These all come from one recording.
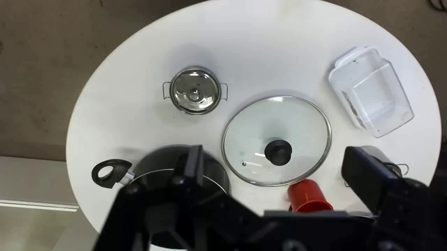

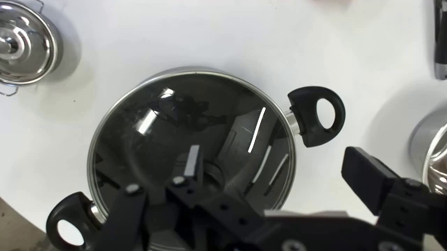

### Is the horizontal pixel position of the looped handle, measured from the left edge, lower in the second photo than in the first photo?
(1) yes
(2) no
(2) no

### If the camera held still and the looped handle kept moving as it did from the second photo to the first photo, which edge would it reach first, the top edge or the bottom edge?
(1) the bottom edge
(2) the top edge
(1) the bottom edge

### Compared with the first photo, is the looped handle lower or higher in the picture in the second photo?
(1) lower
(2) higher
(2) higher

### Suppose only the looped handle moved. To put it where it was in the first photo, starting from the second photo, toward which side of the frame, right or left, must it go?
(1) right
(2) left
(2) left

